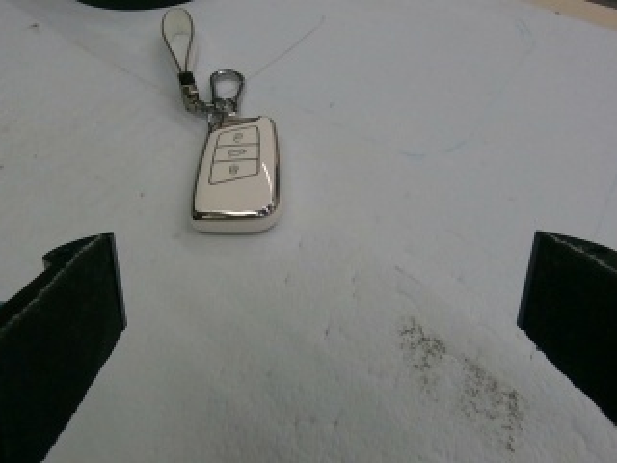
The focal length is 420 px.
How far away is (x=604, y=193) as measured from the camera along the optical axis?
219 mm

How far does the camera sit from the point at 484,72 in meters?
0.27

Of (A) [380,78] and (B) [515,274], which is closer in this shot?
(B) [515,274]

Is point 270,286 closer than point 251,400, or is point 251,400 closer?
point 251,400

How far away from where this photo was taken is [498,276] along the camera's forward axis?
0.609 feet

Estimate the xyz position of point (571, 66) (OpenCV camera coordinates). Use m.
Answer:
(0.169, -0.107, 0.283)

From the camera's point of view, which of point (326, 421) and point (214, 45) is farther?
point (214, 45)

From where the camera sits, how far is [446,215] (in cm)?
20.3

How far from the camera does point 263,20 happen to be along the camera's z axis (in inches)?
11.80

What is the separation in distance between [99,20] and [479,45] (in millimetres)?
268

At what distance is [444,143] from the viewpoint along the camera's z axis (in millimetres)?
233

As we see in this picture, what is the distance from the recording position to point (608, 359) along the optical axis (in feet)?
0.25

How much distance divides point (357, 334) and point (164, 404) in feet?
0.25

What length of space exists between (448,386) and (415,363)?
0.044ft

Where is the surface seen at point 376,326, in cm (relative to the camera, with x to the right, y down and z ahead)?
(2.7, 3.8, 16.8)

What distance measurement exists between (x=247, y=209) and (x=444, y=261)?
0.09 metres

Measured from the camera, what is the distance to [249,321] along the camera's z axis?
0.17 metres

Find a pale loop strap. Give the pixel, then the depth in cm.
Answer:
(178, 35), 28.3 cm
